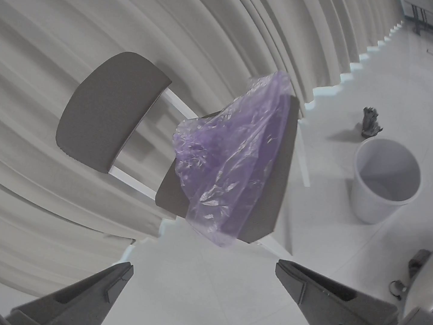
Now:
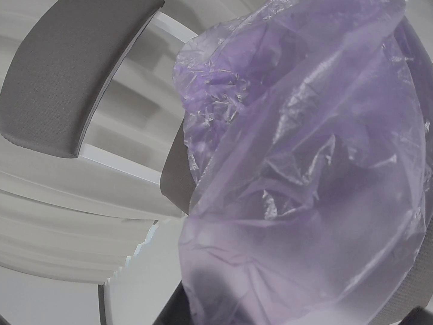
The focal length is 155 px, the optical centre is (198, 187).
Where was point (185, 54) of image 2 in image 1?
[180, 129]
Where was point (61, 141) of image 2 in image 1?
[102, 161]
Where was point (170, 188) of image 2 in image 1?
[163, 201]
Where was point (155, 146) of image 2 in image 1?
[145, 175]
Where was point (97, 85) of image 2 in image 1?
[127, 133]
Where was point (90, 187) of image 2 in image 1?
[88, 200]
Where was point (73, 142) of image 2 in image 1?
[110, 162]
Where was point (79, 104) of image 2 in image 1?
[116, 142]
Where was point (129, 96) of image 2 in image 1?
[135, 136]
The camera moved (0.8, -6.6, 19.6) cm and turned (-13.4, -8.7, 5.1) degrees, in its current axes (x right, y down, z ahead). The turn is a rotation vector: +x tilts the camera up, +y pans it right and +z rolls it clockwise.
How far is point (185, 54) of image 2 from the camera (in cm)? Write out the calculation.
In image 1: (180, 129)
Lens distortion: too large to triangulate
Estimated depth ≈ 18.7 cm
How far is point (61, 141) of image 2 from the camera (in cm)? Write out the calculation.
In image 1: (102, 161)
Lens distortion: too large to triangulate
Estimated depth ≈ 19.0 cm
